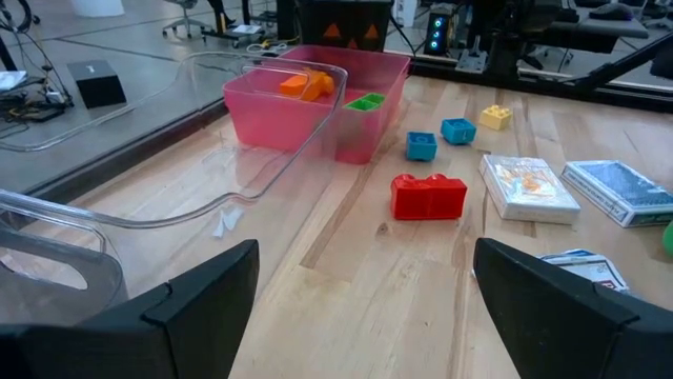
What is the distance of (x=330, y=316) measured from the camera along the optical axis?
0.226 metres

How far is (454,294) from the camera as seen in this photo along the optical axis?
245 millimetres

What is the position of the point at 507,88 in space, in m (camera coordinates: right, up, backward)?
(0.316, 0.196, -0.638)

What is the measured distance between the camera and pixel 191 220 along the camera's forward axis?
0.294m

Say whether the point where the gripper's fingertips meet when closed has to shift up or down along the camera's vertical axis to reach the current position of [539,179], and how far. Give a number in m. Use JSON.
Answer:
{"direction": "up", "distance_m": 0.033}

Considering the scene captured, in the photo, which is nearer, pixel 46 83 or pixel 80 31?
pixel 46 83

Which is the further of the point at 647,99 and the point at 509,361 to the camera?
the point at 647,99

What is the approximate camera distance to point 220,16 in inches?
140.96

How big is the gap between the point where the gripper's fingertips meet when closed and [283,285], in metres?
0.152

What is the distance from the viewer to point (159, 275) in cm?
24.7

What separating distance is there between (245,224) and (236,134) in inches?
6.16

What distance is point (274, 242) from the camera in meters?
0.280

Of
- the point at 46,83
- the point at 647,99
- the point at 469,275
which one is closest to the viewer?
the point at 469,275

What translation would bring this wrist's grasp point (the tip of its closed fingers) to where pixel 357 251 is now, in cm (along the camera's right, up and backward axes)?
(0.4, -2.8, -16.6)

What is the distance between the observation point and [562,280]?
0.243 feet

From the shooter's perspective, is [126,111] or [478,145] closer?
[478,145]

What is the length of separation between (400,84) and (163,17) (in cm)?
540.2

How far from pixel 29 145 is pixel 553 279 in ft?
8.625

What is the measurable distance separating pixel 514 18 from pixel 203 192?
56.9 centimetres

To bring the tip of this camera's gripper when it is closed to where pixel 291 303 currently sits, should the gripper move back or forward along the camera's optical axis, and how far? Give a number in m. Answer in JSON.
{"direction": "forward", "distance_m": 0.123}

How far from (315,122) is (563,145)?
33.6 cm

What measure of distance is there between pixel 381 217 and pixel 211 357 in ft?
0.811

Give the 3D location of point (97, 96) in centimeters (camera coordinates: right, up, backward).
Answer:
(-171.3, 68.3, -238.2)

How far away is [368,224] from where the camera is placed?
0.304 meters

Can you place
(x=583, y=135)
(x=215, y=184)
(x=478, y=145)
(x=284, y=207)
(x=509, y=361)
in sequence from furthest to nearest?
(x=583, y=135) > (x=478, y=145) > (x=215, y=184) > (x=284, y=207) > (x=509, y=361)

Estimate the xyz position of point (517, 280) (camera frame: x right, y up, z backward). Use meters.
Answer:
(0.044, -0.022, -0.084)

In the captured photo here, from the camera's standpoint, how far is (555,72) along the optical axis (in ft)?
2.251
